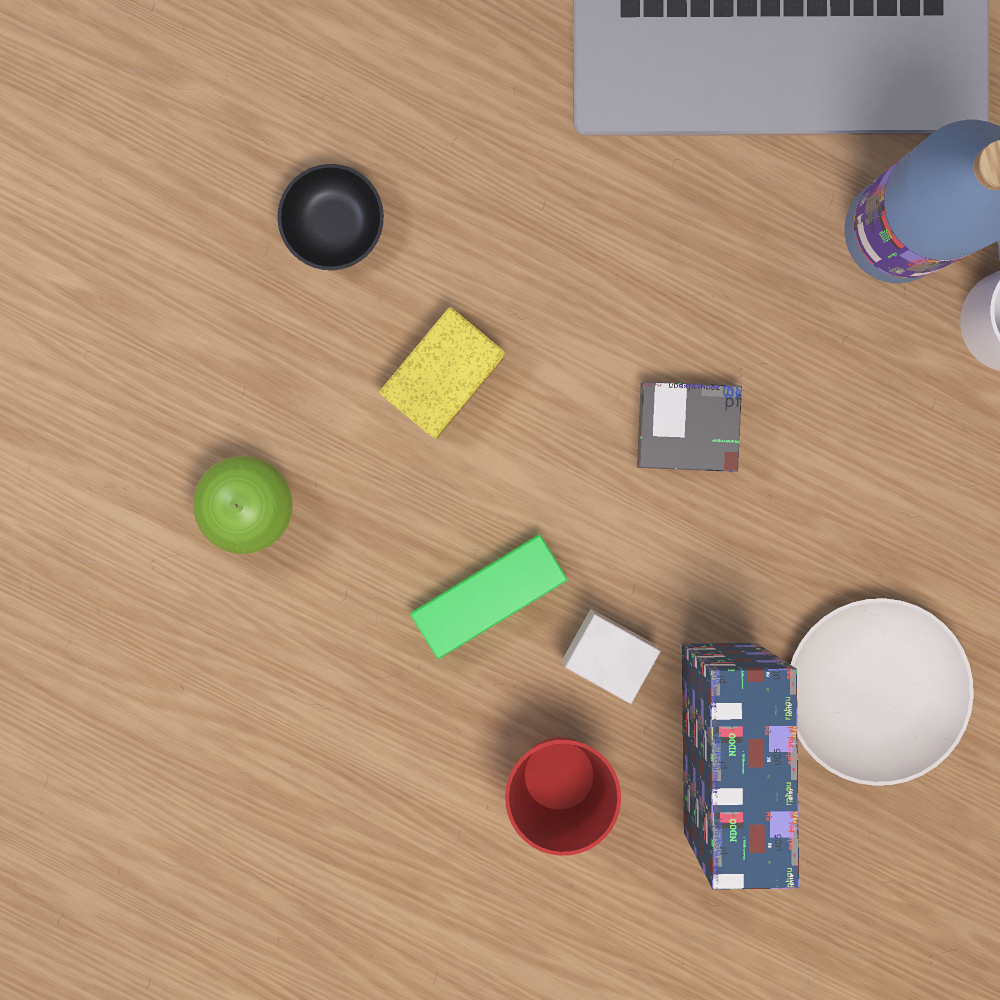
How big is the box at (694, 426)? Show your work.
Real size: about 8.1 cm
Endpoints: (639, 424), (739, 428)
Apparent size = sqrt((739 - 639)^2 + (428 - 424)^2) = 100 px
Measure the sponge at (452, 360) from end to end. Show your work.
Real size: about 8.9 cm
Endpoints: (407, 415), (478, 330)
Apparent size = sqrt((478 - 407)^2 + (415 - 330)^2) = 111 px
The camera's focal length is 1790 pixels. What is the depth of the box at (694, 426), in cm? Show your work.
Distance = focal length * real size / apparent size = 1790 * 8.1 / 100 = 145.0 cm
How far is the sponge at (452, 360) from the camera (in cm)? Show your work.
Distance = focal length * real size / apparent size = 1790 * 8.9 / 111 = 143.5 cm
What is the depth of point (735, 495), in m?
1.476
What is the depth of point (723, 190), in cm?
147.3
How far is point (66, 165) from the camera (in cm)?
147.4
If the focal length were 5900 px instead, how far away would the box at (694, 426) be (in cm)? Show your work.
Distance = focal length * real size / apparent size = 5900 * 8.1 / 100 = 477.9 cm
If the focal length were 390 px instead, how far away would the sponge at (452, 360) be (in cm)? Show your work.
Distance = focal length * real size / apparent size = 390 * 8.9 / 111 = 31.3 cm
